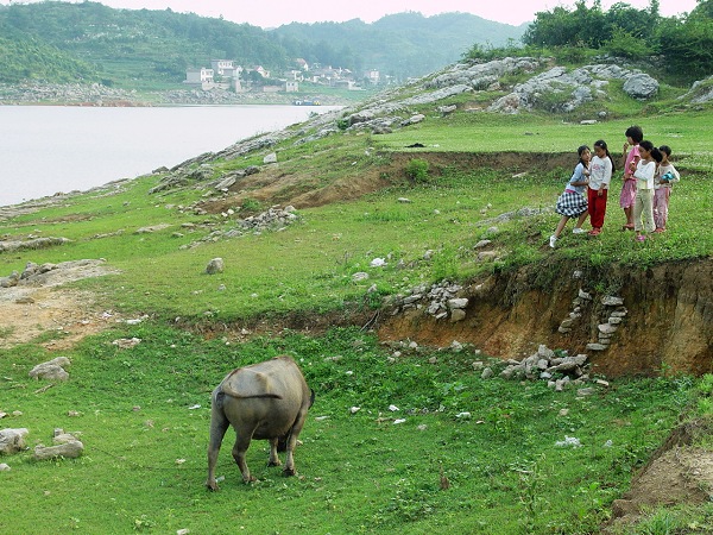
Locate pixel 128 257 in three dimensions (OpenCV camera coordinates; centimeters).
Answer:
(-722, -32, 2430)

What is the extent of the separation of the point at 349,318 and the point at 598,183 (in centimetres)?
541

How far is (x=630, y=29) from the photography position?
47125mm

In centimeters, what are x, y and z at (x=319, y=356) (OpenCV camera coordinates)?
(-70, 167, 1441)

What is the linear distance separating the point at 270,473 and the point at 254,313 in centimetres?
614

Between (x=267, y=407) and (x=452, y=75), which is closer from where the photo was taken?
(x=267, y=407)

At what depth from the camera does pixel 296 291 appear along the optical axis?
1684 centimetres

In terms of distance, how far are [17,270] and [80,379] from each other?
1097 centimetres

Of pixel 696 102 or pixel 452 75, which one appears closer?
pixel 696 102

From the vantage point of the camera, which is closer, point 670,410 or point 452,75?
point 670,410

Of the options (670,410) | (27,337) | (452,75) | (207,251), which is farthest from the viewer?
(452,75)

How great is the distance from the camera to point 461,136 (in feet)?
102

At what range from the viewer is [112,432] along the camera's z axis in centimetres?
1227

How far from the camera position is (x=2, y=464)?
36.1 ft

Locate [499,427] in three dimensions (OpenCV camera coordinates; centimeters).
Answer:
(193, 216, 1034)

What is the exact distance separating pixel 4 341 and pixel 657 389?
12840mm

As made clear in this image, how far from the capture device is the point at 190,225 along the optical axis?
26.9 meters

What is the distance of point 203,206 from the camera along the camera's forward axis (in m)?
29.7

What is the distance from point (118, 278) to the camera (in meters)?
19.8

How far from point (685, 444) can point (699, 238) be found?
5.08 m

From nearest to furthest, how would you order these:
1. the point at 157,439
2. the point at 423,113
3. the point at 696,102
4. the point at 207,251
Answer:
the point at 157,439 < the point at 207,251 < the point at 696,102 < the point at 423,113

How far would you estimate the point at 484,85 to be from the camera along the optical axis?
1606 inches

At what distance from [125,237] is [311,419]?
16908 mm
